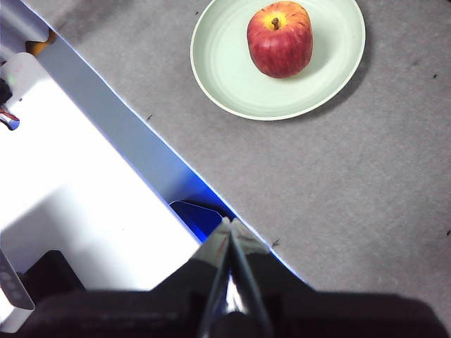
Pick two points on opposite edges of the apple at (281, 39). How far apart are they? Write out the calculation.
True size ≈ 6.5 cm
Edge pixels: (248, 45), (312, 35)
Apparent size = √((312 − 248)² + (45 − 35)²) = 65 px
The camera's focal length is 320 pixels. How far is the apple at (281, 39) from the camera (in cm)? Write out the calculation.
Distance = focal length × true size / apparent size = 320 × 6.5 / 65 = 32.0 cm
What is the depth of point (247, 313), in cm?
8.7
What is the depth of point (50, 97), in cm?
44.9
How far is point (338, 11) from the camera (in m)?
0.373
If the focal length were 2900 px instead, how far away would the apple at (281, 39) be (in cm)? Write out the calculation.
Distance = focal length × true size / apparent size = 2900 × 6.5 / 65 = 290.0 cm
